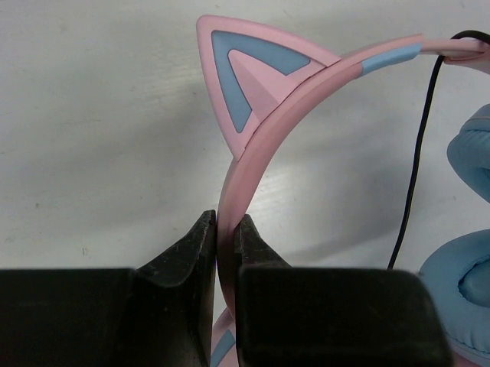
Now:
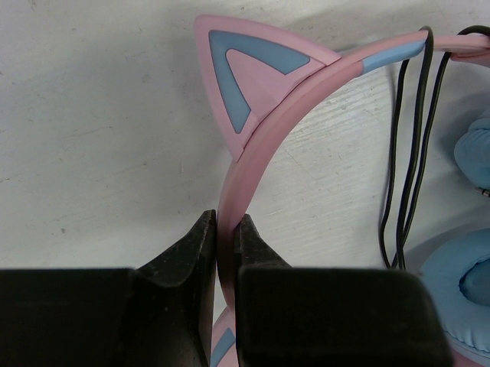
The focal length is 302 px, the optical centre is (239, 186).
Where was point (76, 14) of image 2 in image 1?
[90, 39]
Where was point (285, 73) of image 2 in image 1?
moved
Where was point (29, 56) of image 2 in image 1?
[48, 61]
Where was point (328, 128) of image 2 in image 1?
hidden
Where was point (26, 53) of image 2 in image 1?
[47, 60]
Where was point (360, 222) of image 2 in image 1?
[287, 220]
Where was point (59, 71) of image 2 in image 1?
[68, 75]
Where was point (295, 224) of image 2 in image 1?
hidden
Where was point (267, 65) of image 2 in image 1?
moved
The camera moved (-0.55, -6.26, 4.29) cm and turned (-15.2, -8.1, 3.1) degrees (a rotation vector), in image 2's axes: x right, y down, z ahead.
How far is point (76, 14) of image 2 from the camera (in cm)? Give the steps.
Match in image 1: (90, 39)
Lens distortion: small
Without the rotation = (90, 39) rotated by (15.2, 8.1, -3.1) degrees = (108, -54)
Parallax in y = -54 - 14 = -68 px
Pixels from centre = -54 - 186 = -240 px
Depth = (focal length * move down - pixels from centre * move ahead) / parallax = (302 * (-6.26) - (-240) * 4.29) / (-68) = (-1890.52 - (-1029.6)) / (-68) = -860.92 / (-68) = 12.7 cm
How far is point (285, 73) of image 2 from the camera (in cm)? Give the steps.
Match in image 1: it moved, so can't triangulate
Depth by eye: about 10.9 cm
